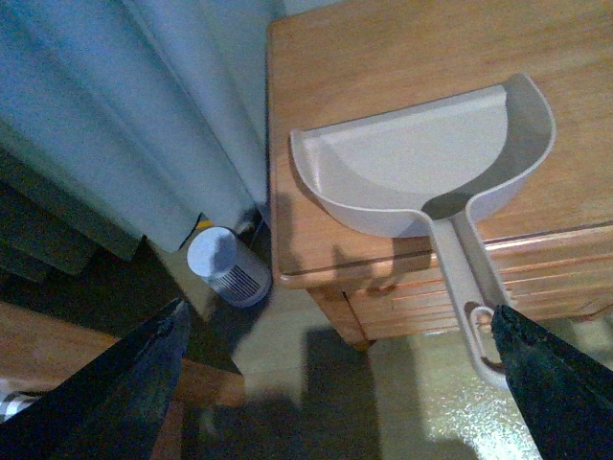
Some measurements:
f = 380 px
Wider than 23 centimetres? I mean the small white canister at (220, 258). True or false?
False
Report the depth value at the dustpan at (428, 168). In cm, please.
37.1 centimetres
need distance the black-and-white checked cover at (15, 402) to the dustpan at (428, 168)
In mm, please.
423 millimetres
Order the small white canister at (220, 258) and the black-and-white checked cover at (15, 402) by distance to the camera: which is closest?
The black-and-white checked cover
